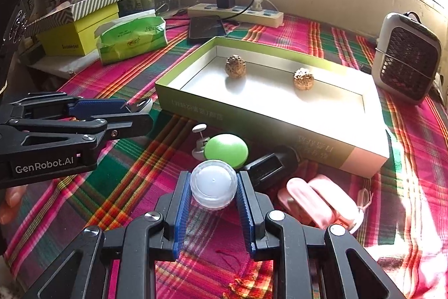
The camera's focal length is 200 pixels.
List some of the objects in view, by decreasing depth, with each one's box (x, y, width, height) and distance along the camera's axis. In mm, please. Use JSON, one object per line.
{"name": "white power strip", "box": [187, 3, 97, 25], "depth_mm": 410}
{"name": "black smartphone", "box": [188, 16, 39, 27], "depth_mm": 399}
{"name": "yellow box", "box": [37, 3, 81, 53], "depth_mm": 368}
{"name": "green plastic packet", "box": [97, 16, 71, 49], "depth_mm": 329}
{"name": "brown round ball", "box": [225, 55, 21, 23], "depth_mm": 250}
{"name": "brown round ball", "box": [293, 68, 22, 22], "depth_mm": 231}
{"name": "green and white box", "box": [156, 37, 233, 141], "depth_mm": 200}
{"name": "green round lid", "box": [204, 134, 44, 35], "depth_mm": 153}
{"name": "black plastic device", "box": [241, 145, 58, 47], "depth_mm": 147}
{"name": "pink plastic object", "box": [278, 178, 57, 50], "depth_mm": 126}
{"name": "pink plastic object", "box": [308, 174, 51, 53], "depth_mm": 115}

